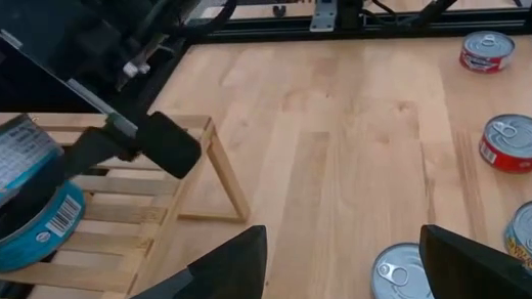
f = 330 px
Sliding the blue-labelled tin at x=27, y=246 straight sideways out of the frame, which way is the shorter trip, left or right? left
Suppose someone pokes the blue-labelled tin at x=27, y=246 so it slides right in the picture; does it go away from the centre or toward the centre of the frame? toward the centre
